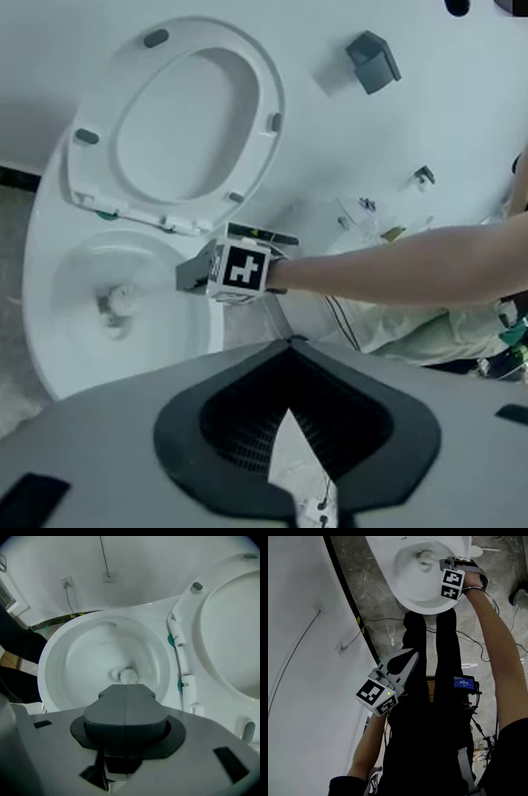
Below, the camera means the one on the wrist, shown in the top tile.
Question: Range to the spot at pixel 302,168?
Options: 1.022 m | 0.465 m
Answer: 1.022 m

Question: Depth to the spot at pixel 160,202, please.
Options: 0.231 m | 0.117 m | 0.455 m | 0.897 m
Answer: 0.455 m

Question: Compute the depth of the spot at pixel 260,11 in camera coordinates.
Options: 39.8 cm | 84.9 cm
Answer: 39.8 cm

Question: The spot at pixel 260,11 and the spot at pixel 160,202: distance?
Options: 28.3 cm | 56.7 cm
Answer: 56.7 cm

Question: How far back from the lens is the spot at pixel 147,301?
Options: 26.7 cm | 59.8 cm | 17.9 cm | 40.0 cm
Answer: 59.8 cm

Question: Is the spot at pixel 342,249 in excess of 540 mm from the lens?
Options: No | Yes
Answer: Yes

